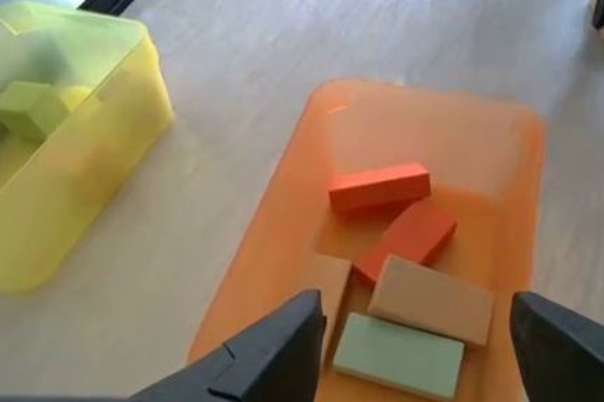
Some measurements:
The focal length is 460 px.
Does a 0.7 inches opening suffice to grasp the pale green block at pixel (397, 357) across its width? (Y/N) N
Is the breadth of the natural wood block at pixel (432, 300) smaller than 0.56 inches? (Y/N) N
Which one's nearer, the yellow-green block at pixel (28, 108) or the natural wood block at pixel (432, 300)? The natural wood block is closer.
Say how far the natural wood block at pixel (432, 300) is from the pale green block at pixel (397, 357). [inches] Around 1.4 inches.
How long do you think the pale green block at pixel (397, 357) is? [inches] around 2.4 inches
